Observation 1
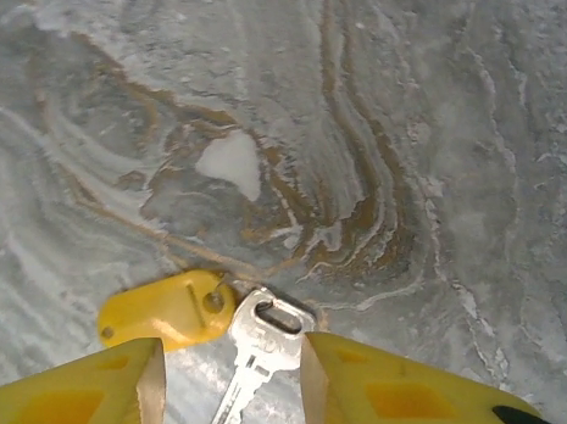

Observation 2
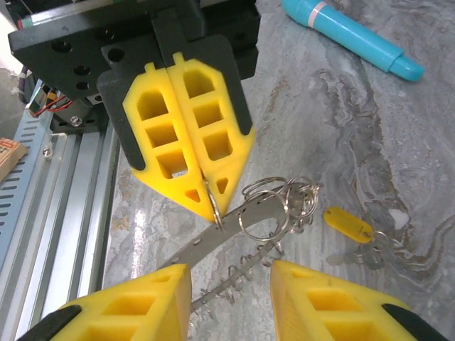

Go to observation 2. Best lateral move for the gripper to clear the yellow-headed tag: left.
